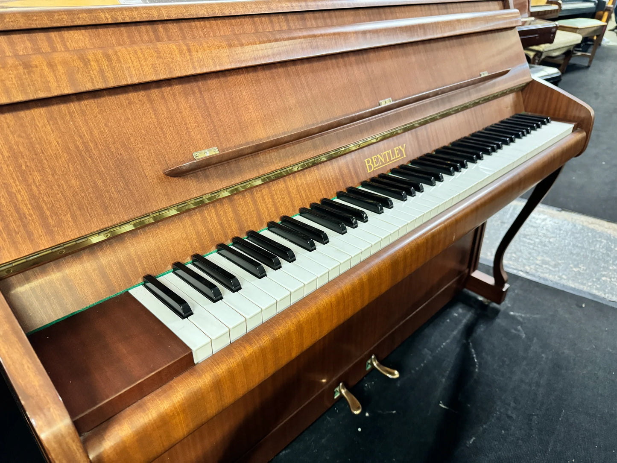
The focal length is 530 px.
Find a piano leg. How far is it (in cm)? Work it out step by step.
Location: (500, 274)
Endpoints: (481, 296), (560, 167)
Span in the image = sqrt((560 - 481)**2 + (296 - 167)**2) = 151 px
True span ~ 43.5 cm
Depth = focal length * true span / span in the image = 530 * 43.5 / 151 = 152.7 cm
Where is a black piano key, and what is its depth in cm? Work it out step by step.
Location: (335, 214)
Endpoints: (310, 203), (357, 223)
Span in the image = sqrt((357 - 310)**2 + (223 - 203)**2) = 51 px
True span ~ 8.3 cm
Depth = focal length * true span / span in the image = 530 * 8.3 / 51 = 86.3 cm
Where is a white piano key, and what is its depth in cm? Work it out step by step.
Location: (267, 285)
Endpoints: (211, 254), (299, 299)
Span in the image = sqrt((299 - 211)**2 + (299 - 254)**2) = 99 px
True span ~ 13.3 cm
Depth = focal length * true span / span in the image = 530 * 13.3 / 99 = 71.2 cm
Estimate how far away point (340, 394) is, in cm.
122.0
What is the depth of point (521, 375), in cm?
130.6
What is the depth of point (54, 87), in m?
0.647
